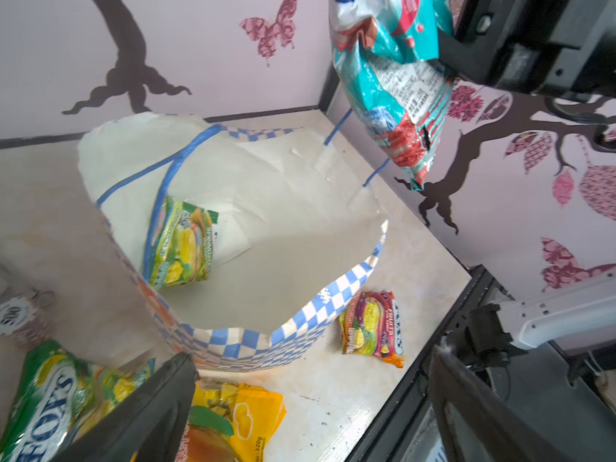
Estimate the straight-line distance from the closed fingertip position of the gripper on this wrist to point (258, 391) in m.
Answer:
0.284

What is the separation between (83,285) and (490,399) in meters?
0.496

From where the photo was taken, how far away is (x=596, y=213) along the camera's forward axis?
0.564 m

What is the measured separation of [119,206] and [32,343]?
7.82 inches

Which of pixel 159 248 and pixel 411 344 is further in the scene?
pixel 411 344

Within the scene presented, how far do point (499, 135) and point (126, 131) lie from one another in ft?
2.525

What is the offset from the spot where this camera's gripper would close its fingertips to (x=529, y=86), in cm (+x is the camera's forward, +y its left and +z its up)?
(3.4, -11.5, 11.7)

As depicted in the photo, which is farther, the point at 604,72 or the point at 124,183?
the point at 124,183

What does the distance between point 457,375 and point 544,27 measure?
6.02 inches

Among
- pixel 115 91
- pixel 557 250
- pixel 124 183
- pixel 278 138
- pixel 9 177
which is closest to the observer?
pixel 124 183

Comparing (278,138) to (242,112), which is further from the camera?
(242,112)

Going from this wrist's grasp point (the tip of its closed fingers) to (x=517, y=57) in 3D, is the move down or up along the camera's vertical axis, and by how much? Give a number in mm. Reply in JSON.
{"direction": "up", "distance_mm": 129}

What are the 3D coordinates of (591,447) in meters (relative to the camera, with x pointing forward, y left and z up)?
(0.548, -0.586, -0.419)

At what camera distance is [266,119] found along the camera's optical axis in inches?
30.70

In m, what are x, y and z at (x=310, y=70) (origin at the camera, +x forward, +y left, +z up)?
(0.836, -0.008, 0.497)

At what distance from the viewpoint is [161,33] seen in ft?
1.670

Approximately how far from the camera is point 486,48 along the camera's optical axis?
0.135m

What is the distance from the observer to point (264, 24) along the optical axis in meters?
0.627

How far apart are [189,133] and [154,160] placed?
53mm

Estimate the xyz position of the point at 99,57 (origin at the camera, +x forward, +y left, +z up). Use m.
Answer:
(0.475, 0.392, 0.305)

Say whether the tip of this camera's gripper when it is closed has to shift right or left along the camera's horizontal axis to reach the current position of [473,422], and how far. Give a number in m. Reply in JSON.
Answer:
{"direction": "right", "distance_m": 0.045}

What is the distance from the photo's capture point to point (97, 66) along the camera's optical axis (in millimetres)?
482

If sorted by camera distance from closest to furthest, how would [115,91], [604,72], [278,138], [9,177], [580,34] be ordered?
1. [580,34]
2. [604,72]
3. [278,138]
4. [9,177]
5. [115,91]

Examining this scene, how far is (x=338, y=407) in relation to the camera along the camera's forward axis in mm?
426

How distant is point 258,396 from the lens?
12.99 inches

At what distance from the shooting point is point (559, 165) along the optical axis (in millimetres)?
577

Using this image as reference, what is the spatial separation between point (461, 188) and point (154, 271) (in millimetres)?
779
